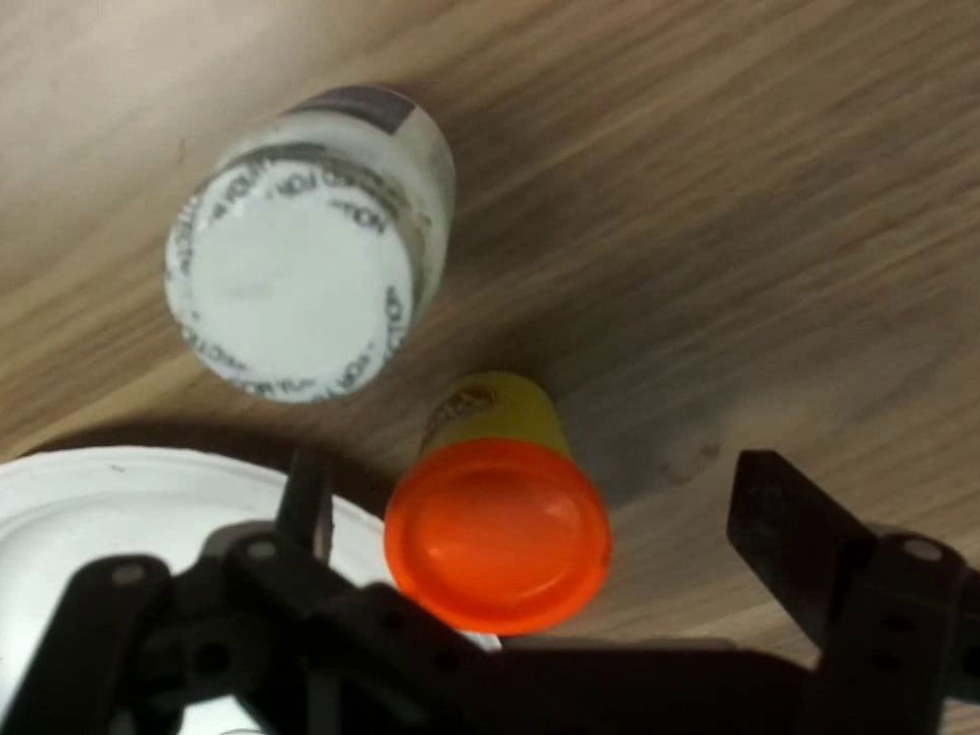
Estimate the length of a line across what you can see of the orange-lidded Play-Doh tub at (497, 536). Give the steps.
Actual size ~ 4.9 cm
Edge pixels: (388, 564), (578, 467)
Size in the image = sqrt((578 - 388)**2 + (564 - 467)**2) = 213 px
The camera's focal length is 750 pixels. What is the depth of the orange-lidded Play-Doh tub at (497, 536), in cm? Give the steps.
Distance from the camera = focal length * actual size / size in the image = 750 * 4.9 / 213 = 17.3 cm
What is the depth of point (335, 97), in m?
0.162
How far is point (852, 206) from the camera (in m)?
0.181
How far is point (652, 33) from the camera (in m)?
0.169
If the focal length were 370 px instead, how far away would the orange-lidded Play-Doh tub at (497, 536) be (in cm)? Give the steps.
Distance from the camera = focal length * actual size / size in the image = 370 * 4.9 / 213 = 8.5 cm
